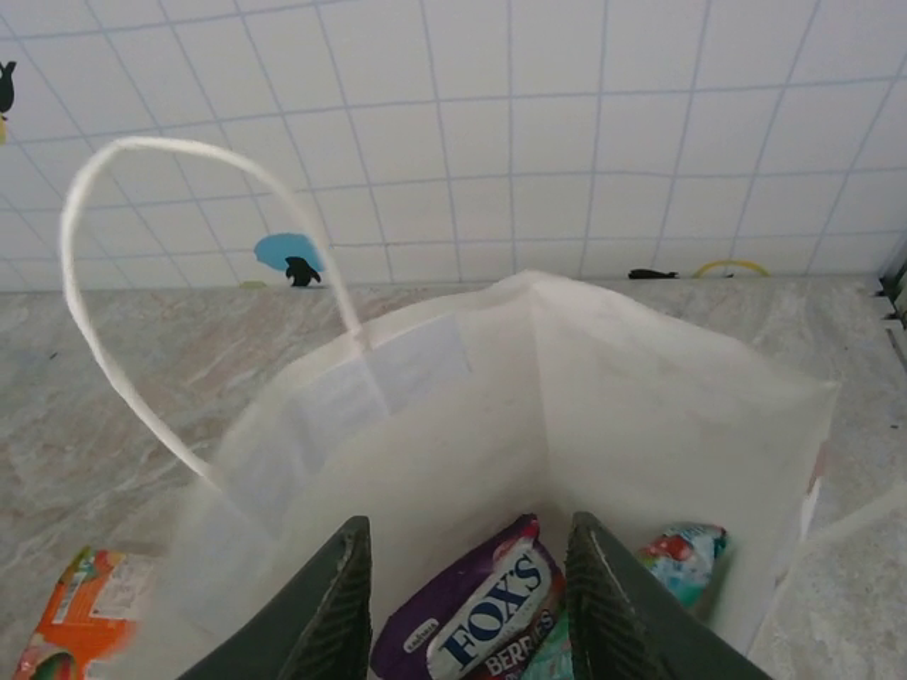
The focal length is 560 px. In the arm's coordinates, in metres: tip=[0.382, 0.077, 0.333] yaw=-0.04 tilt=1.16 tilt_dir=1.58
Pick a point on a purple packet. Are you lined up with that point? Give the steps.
Purple packet: at (475, 602)
Where the gripper would land, going straight down: below the picture
Gap right in the picture ≈ -0.027 m
Gap up in the picture ≈ 0.057 m
Picture right, in the arm's axes = (cos(yaw), sin(yaw)) = (cos(-0.04), sin(-0.04)) = (0.999, -0.040)
Picture up, in the arm's axes = (-sin(yaw), cos(yaw)) = (0.040, 0.999)
Move = gap right * picture right + gap up * picture up = -0.027 * (0.999, -0.040) + 0.057 * (0.040, 0.999) = (-0.025, 0.058) m
New position = tip + move = (0.382, 0.077) + (-0.025, 0.058) = (0.357, 0.135) m
Length of the move = sqrt((-0.025)^2 + 0.058^2) = 0.063 m
Lined up (within 0.02 m)? 0.063 >= 0.02, so no
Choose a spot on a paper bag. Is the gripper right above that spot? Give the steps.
Paper bag: at (427, 384)
Where the gripper would land, going straight down: below the picture
Gap right in the picture ≈ -0.030 m
Gap up in the picture ≈ 0.106 m
Picture right, in the arm's axes = (cos(yaw), sin(yaw)) = (cos(-0.04), sin(-0.04)) = (0.999, -0.040)
Picture up, in the arm's axes = (-sin(yaw), cos(yaw)) = (0.040, 0.999)
Move = gap right * picture right + gap up * picture up = -0.030 * (0.999, -0.040) + 0.106 * (0.040, 0.999) = (-0.026, 0.107) m
New position = tip + move = (0.382, 0.077) + (-0.026, 0.107) = (0.356, 0.184) m
Length of the move = sqrt((-0.026)^2 + 0.107^2) = 0.110 m
Lined up (within 0.02 m)? 0.110 >= 0.02, so no
